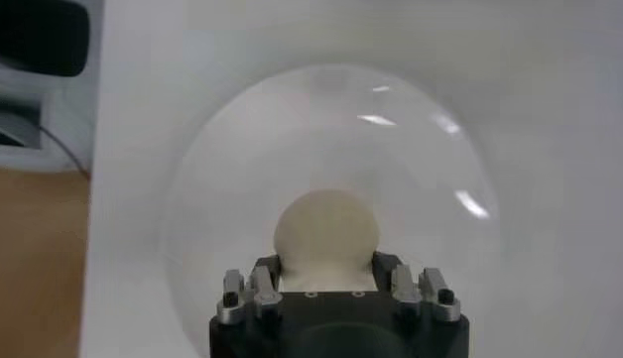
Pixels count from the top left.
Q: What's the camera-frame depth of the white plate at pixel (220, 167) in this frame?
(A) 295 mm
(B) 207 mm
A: A
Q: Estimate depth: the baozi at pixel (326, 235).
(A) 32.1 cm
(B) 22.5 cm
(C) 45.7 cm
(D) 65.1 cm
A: B
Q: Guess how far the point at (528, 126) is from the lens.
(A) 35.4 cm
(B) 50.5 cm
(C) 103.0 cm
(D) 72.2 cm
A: A
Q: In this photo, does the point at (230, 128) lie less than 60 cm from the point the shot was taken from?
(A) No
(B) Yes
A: B
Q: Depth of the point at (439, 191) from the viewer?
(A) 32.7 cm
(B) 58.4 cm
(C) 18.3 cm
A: A
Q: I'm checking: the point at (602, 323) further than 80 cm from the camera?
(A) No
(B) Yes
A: A
